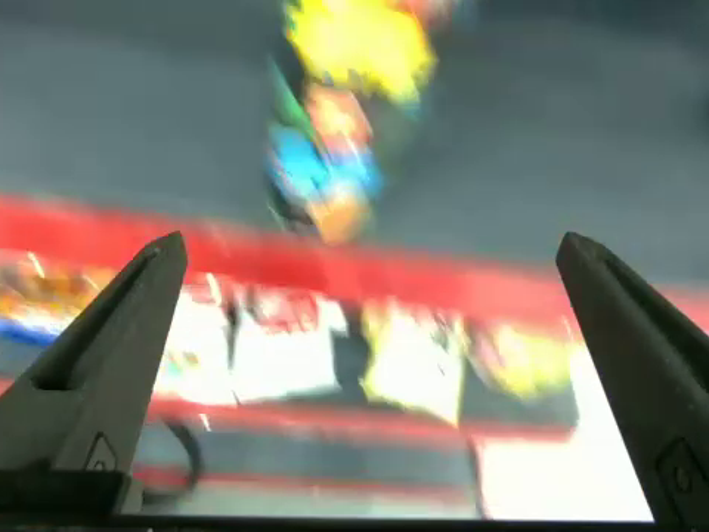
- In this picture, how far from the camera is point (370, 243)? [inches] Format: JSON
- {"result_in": 11.4}
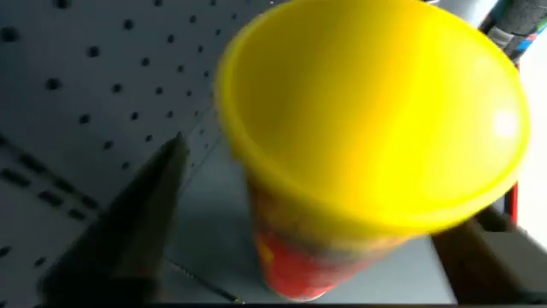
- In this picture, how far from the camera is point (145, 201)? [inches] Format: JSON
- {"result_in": 3.4}
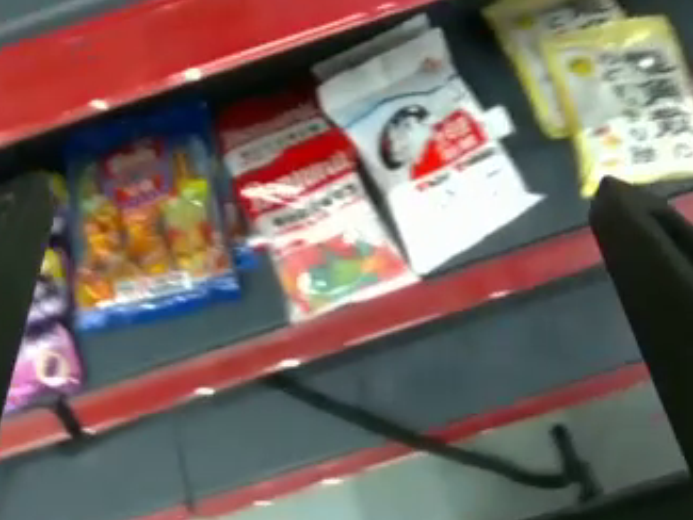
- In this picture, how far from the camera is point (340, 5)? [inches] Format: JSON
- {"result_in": 12.2}
